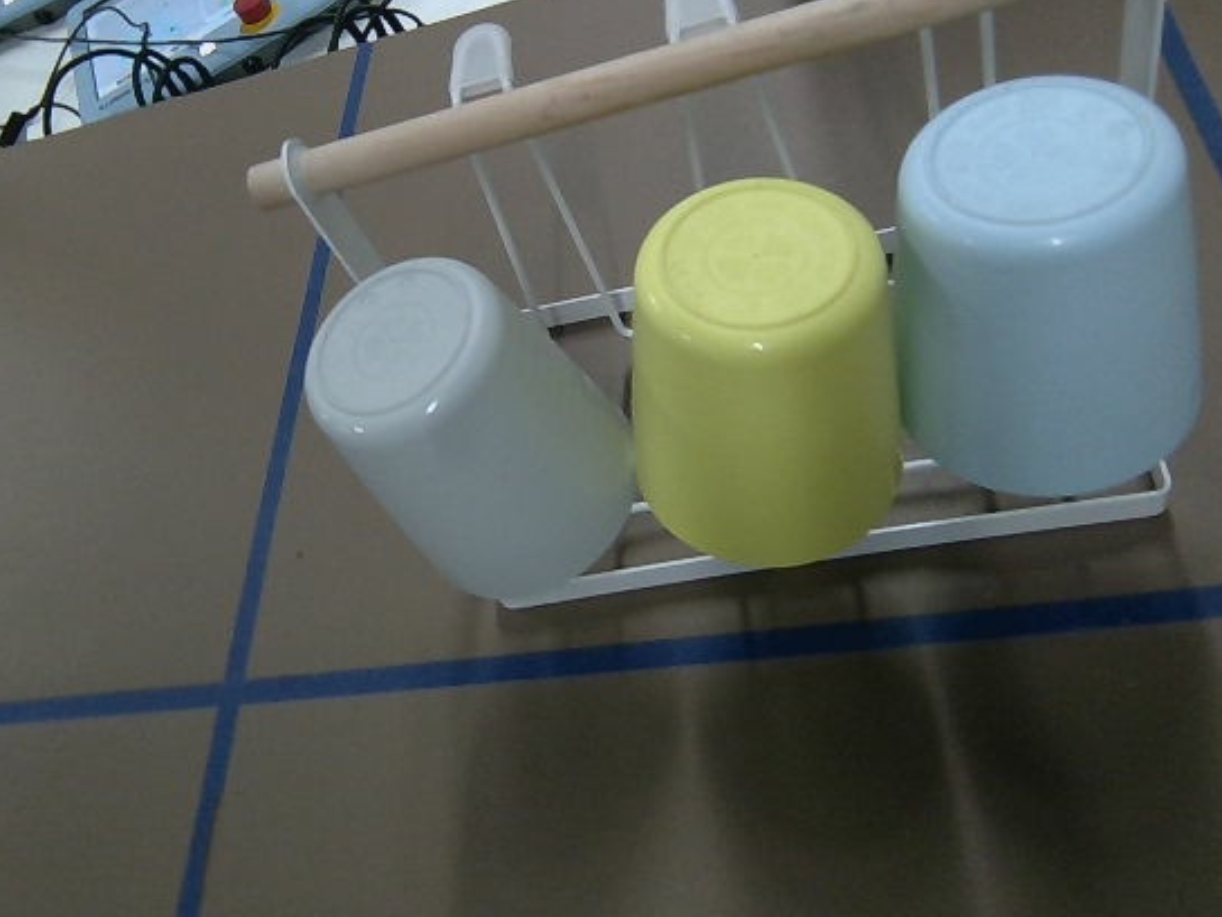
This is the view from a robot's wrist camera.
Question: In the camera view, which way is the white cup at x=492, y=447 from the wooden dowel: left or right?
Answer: left

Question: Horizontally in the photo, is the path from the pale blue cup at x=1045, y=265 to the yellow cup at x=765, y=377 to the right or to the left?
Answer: left

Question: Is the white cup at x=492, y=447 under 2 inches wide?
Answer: no

